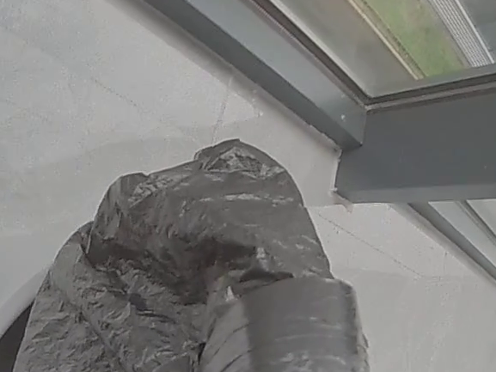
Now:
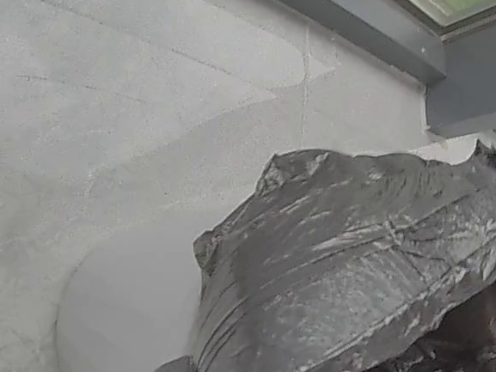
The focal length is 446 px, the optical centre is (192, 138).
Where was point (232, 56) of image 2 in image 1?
[148, 93]
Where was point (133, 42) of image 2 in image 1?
[54, 65]
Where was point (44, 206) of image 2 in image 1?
out of view
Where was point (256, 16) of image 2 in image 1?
[182, 59]
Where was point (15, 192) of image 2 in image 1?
out of view
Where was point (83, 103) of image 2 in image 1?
out of view
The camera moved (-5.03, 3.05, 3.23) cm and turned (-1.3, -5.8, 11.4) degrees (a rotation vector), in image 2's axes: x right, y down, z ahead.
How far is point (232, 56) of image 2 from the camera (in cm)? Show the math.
In image 1: (148, 93)
Lens distortion: small
Corrected for the turn = (148, 93) rotated by (1.3, 5.8, -11.4) degrees = (184, 88)
Parallax in x = 184 − 232 = -48 px
Pixels from centre = 184 − 192 = -8 px
Depth = (focal length × move right − pixels from centre × move ahead) / parallax = (446 × (-5.03) − (-8) × 3.23) / (-48) = (-2243.38 − (-25.84)) / (-48) = -2217.54 / (-48) = 46.2 cm
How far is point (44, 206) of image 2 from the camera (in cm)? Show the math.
In image 1: out of view, so can't triangulate
Estimated depth ≈ 33.8 cm
